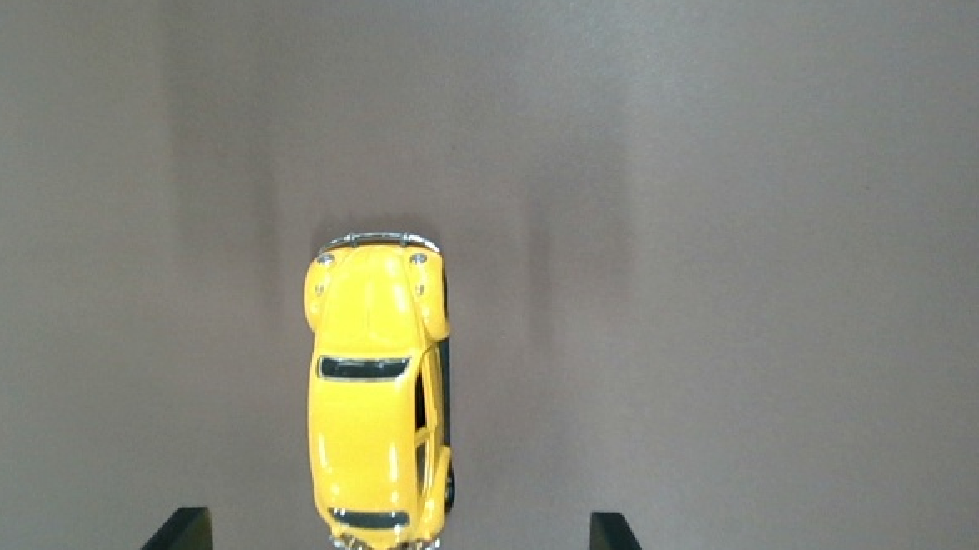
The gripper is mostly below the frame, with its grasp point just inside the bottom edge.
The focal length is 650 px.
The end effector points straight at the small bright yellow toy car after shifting 0.01 m to the left and 0.00 m up.
